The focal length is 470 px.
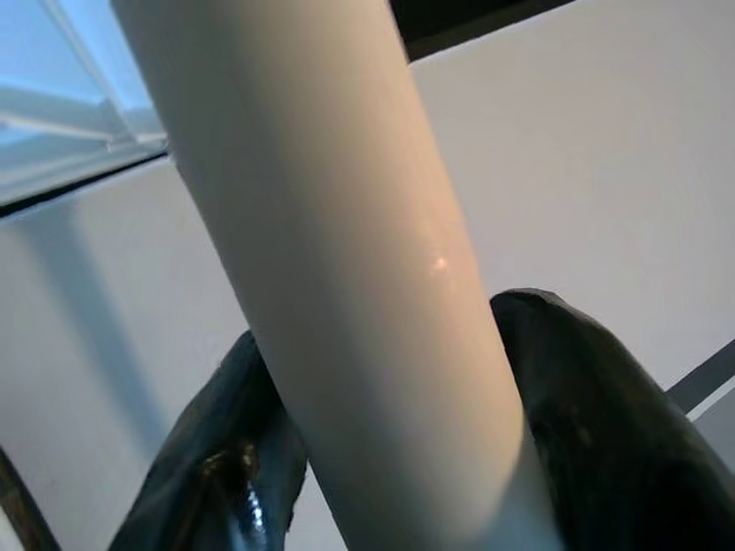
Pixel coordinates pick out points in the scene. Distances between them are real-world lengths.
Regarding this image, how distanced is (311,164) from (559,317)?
45 mm

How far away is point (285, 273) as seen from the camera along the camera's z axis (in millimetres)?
59

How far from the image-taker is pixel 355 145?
57mm

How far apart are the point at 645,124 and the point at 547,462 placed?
95.0 cm

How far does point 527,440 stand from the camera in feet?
0.214

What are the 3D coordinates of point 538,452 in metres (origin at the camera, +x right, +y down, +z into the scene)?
(0.024, 0.027, 0.066)

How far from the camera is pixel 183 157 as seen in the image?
2.47 inches

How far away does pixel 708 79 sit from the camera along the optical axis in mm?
881

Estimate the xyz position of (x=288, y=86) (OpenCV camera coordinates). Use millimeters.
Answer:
(-9, -21, 55)

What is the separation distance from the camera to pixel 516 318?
3.02 inches

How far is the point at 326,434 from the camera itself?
0.209 feet

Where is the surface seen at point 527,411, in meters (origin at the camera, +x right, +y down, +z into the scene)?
(0.023, 0.021, 0.068)

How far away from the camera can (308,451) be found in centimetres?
6.8

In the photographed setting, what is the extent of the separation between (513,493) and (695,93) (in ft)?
3.487

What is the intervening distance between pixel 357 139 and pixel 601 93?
2.983 feet

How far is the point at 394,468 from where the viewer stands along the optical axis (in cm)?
6.2
